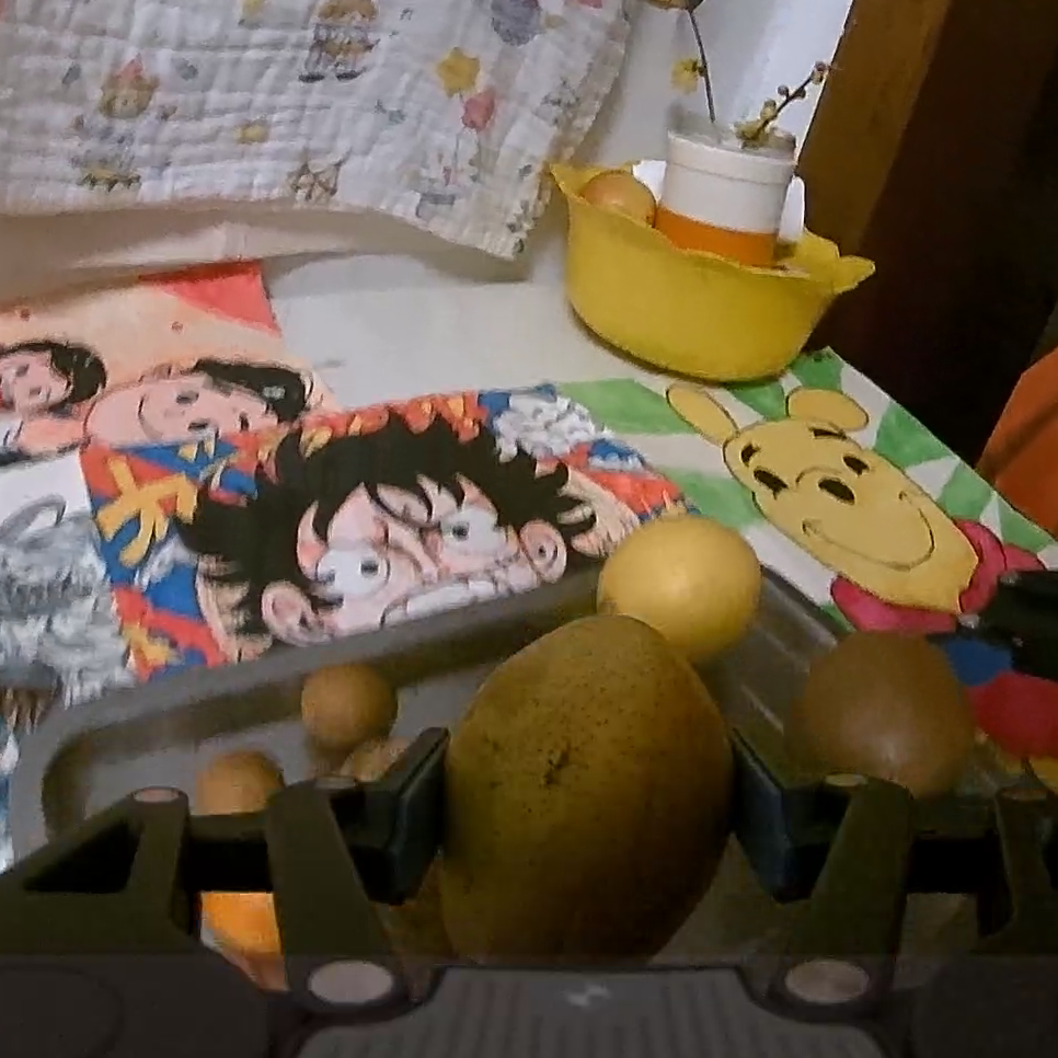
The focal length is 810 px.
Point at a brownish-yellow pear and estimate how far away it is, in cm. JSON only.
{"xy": [588, 791], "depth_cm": 11.9}
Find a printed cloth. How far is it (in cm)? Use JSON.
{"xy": [198, 9], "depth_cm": 30.6}
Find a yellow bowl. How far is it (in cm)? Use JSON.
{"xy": [691, 305], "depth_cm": 45.3}
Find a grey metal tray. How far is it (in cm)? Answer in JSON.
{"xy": [68, 754], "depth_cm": 19.6}
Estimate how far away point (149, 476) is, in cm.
30.7
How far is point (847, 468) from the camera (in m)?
0.485
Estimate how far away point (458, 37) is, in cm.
39.7
